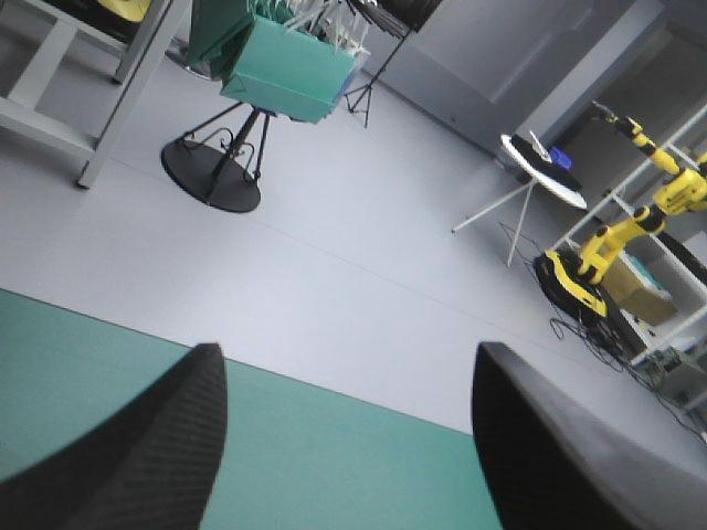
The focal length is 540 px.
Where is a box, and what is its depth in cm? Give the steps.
Position in the image: (636, 293)
Endpoints: (610, 268), (667, 319)
Size in the image = √((667 - 610)² + (319 - 268)²) = 76 px
Actual size ≈ 57.5 cm
Distance = focal length × actual size / size in the image = 540 × 57.5 / 76 = 408.6 cm
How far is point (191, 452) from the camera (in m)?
0.096
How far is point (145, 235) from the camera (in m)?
2.051
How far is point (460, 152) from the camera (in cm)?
587.5
